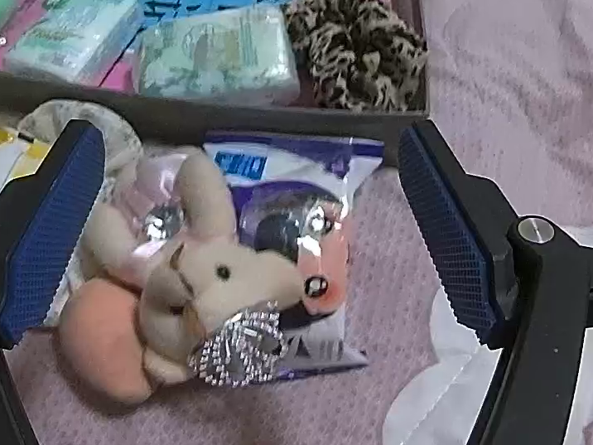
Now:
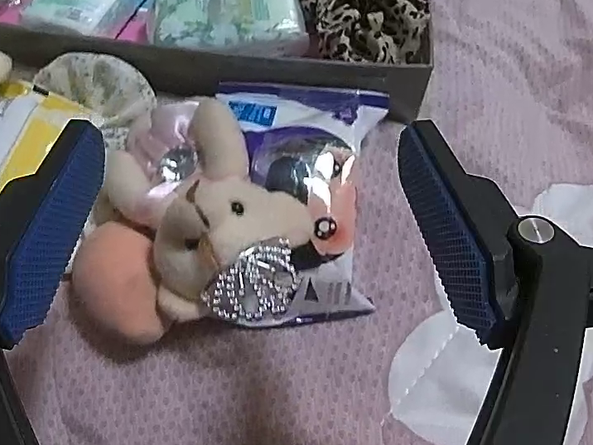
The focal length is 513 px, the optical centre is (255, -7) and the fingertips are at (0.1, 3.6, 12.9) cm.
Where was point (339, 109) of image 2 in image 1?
[331, 161]
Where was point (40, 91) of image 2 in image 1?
[25, 138]
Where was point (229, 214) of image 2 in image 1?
[214, 280]
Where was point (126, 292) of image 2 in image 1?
[112, 352]
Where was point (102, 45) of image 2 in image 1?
[86, 92]
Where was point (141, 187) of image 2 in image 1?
[126, 244]
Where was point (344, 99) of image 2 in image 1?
[336, 148]
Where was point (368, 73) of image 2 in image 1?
[362, 121]
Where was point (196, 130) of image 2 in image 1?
[182, 186]
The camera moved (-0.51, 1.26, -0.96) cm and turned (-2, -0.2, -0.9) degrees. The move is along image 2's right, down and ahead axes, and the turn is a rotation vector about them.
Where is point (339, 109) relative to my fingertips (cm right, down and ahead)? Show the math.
Same point in image 1: (331, 161)
Lens distortion: too large to triangulate
Estimated depth ≈ 21.5 cm
Right of the camera ≈ 3.6 cm
Down from the camera ≈ 5.0 cm
From the fingertips = (right, down, depth) − fingertips = (3.6, 5.0, 21.5) − (0.1, 3.6, 12.9) = (3.5, 1.4, 8.6) cm
Between the fingers? no
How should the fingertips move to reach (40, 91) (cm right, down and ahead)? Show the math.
Same point in image 1: (25, 138)
Lens distortion: too large to triangulate
Estimated depth ≈ 24.4 cm
Right of the camera ≈ -11.1 cm
Down from the camera ≈ 5.1 cm
From the fingertips = (right, down, depth) − fingertips = (-11.1, 5.1, 24.4) − (0.1, 3.6, 12.9) = (-11.2, 1.5, 11.5) cm
Between the fingers? no
